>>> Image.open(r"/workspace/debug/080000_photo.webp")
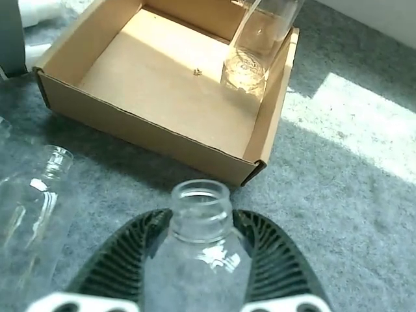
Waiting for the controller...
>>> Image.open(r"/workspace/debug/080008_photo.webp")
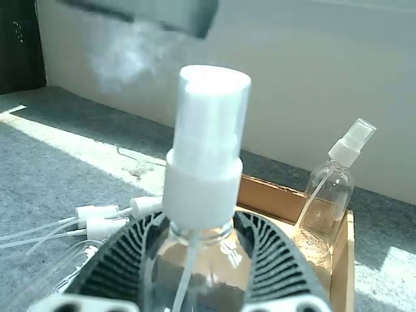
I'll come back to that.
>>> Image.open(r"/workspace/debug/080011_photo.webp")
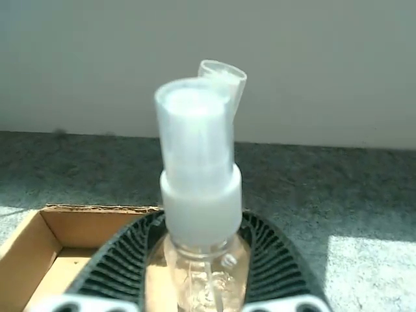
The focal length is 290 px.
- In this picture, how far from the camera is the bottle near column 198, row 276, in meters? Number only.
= 0.102
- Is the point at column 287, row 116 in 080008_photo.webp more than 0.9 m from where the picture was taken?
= no
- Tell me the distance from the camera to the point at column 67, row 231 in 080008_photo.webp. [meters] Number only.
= 0.296
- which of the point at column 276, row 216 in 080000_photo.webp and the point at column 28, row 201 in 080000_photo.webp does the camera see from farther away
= point at column 276, row 216 in 080000_photo.webp
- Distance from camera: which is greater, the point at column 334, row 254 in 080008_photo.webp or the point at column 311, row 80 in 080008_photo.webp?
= point at column 311, row 80 in 080008_photo.webp
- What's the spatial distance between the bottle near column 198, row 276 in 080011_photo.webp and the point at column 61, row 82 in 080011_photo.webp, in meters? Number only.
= 0.290
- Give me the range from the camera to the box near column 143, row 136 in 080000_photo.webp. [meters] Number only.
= 0.196
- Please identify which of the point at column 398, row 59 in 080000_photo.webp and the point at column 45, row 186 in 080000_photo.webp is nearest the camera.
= point at column 45, row 186 in 080000_photo.webp
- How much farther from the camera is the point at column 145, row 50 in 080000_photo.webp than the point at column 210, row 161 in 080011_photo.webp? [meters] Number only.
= 0.170
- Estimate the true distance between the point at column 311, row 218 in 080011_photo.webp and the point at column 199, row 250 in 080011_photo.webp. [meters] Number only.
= 0.157
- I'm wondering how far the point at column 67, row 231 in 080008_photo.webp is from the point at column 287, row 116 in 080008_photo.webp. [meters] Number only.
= 0.336
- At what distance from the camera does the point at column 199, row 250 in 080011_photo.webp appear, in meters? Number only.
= 0.099
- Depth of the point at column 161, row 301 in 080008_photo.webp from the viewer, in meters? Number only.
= 0.094
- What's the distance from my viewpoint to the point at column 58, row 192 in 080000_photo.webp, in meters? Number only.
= 0.185
